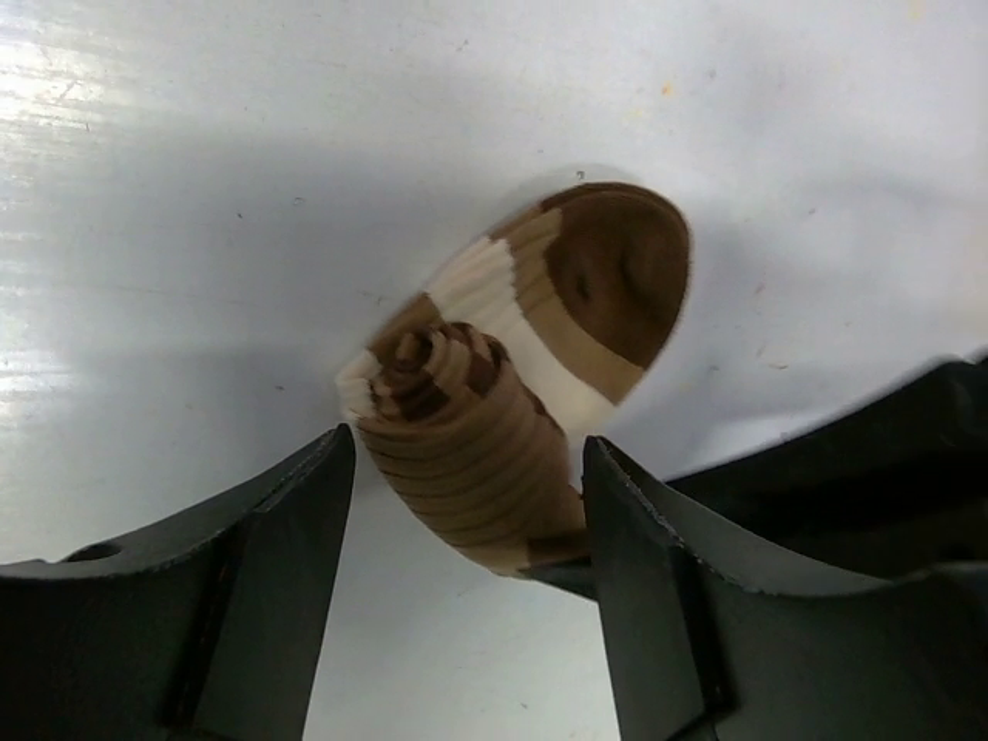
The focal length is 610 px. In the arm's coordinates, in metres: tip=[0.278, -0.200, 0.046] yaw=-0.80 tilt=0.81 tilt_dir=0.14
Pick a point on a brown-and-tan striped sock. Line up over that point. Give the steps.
Brown-and-tan striped sock: pixel (567, 297)
Going straight down, the gripper lands at: (467, 445)
Offset right in the picture: about 0.049 m
Offset up in the picture: about 0.030 m
Picture right, in the arm's axes = (cos(yaw), sin(yaw)) = (cos(-0.80), sin(-0.80)) = (0.697, -0.717)
Picture up, in the arm's axes = (-sin(yaw), cos(yaw)) = (0.717, 0.697)
Move = offset right * picture right + offset up * picture up = 0.049 * (0.697, -0.717) + 0.030 * (0.717, 0.697) = (0.056, -0.014) m
Goal = tip + move = (0.278, -0.200) + (0.056, -0.014) = (0.334, -0.214) m
Length of the move = sqrt(0.056^2 + (-0.014)^2) = 0.058 m
Lined up before the move (within 0.02 m)? 0.058 >= 0.02, so no
